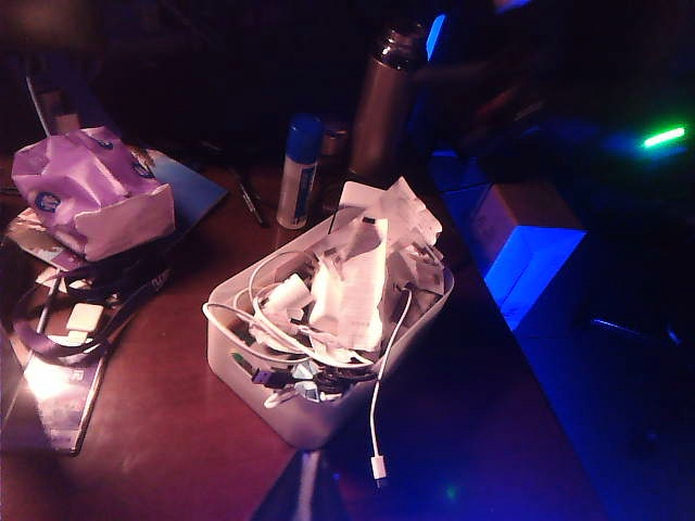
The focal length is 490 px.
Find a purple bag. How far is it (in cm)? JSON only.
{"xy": [91, 191], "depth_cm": 47.7}
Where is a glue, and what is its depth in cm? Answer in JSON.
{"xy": [295, 170], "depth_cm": 55.6}
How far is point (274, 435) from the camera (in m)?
0.44
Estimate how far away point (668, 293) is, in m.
1.88
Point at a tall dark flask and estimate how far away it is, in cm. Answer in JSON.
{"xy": [382, 103], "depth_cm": 64.1}
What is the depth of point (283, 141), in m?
0.75
